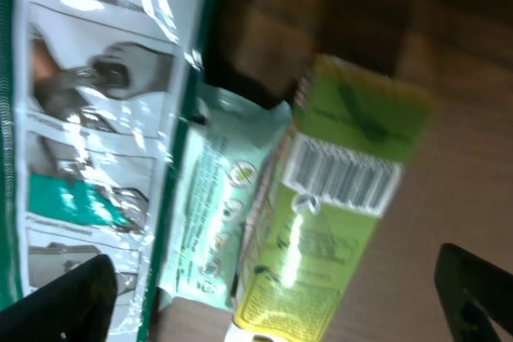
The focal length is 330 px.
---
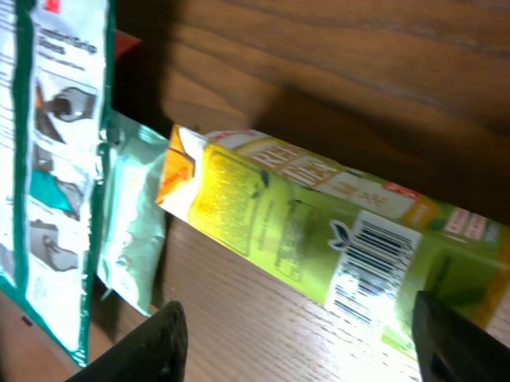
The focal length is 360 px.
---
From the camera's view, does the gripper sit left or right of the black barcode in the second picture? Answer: left
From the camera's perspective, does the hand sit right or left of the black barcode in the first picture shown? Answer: left
